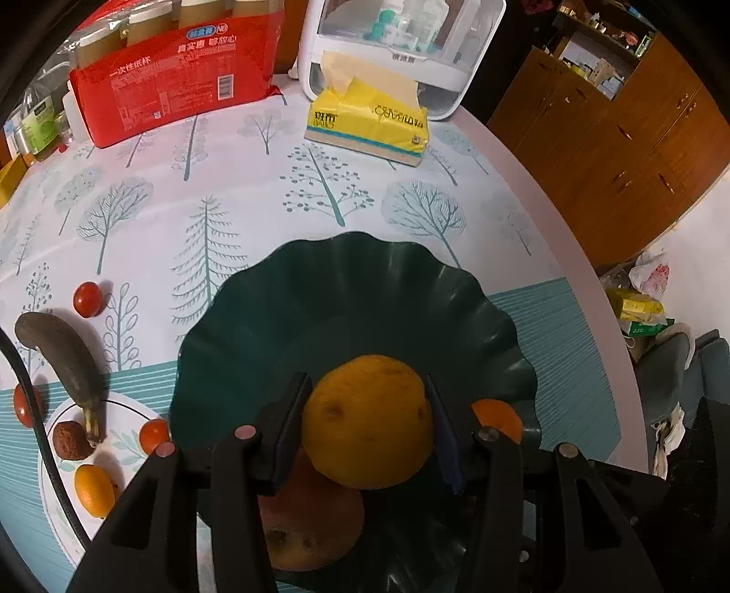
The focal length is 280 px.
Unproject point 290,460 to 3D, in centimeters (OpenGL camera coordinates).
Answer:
(-2.4, -4.9, -8.0)

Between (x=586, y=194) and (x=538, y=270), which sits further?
(x=586, y=194)

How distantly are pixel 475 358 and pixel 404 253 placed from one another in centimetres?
9.5

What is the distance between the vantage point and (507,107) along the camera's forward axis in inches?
55.54

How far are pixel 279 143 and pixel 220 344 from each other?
0.238 metres

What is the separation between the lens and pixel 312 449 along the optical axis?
0.089 meters

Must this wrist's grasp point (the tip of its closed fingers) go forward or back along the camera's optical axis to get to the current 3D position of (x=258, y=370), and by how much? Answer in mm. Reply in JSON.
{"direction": "forward", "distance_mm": 31}

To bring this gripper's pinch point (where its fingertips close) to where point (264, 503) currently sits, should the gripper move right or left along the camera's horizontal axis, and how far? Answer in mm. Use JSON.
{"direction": "left", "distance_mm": 39}

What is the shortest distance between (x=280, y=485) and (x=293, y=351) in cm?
11.1

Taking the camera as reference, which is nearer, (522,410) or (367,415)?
(367,415)

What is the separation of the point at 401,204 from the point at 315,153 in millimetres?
112

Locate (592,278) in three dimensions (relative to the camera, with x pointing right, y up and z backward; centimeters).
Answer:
(34.4, 4.6, -31.5)

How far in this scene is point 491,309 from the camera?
0.201 metres

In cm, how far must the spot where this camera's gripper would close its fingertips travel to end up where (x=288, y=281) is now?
8.5

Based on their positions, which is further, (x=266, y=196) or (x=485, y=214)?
(x=485, y=214)

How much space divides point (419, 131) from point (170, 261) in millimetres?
272

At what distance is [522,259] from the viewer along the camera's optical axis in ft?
0.909

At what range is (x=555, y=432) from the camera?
196mm

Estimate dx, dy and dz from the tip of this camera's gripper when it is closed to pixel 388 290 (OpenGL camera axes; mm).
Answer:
(18, 48, -71)

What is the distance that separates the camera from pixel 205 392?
136mm

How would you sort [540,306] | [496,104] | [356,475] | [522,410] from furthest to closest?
[496,104] > [540,306] > [522,410] > [356,475]

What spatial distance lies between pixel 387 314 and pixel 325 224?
3.73 inches

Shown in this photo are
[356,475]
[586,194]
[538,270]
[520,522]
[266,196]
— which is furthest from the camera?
[586,194]

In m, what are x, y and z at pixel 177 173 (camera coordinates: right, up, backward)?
(-0.194, 0.142, -0.220)

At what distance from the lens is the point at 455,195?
0.294m

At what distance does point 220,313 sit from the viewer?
0.152 metres

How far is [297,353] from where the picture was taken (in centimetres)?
17.4
